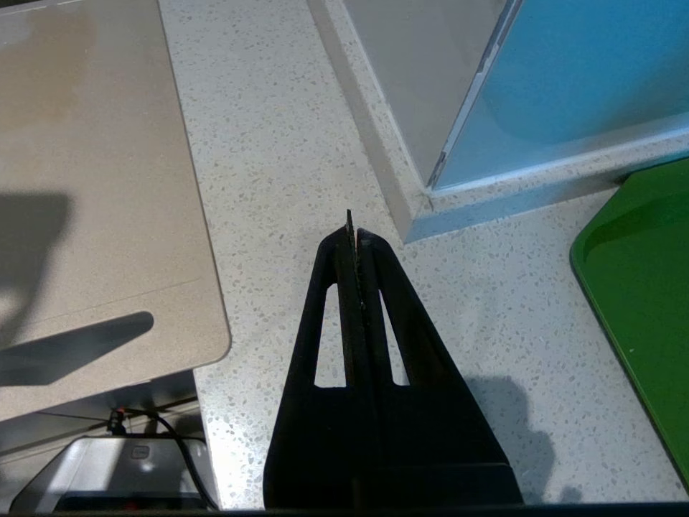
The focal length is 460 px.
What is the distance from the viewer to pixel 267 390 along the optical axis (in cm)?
29.3

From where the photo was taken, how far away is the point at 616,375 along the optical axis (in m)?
0.313

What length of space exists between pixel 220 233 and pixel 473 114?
0.185 m

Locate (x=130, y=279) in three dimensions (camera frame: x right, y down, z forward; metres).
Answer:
(-0.149, 0.015, 0.308)

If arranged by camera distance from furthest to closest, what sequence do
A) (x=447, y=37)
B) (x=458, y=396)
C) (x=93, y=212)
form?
1. (x=93, y=212)
2. (x=447, y=37)
3. (x=458, y=396)

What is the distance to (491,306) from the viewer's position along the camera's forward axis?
324mm

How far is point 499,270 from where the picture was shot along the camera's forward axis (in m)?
0.335

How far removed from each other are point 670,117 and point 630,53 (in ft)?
0.347

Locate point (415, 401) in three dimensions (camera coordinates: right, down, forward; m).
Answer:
(0.012, 0.025, 0.082)

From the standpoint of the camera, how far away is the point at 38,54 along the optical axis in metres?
0.352

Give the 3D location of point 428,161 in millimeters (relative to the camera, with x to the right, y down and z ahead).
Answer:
(54, -63, 302)

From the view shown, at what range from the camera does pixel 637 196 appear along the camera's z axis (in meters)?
0.348

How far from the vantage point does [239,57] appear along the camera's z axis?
14.69 inches

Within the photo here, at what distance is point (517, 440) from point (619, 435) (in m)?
0.065

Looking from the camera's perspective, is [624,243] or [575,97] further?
[624,243]

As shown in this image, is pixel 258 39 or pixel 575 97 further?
pixel 258 39

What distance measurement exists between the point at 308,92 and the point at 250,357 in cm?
21.4

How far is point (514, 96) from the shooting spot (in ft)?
0.832

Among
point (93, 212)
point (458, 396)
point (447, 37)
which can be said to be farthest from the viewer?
point (93, 212)

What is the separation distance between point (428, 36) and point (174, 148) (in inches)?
7.79

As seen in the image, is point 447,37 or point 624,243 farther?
point 624,243

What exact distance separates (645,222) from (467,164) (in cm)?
15.7

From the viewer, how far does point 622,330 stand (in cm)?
32.2
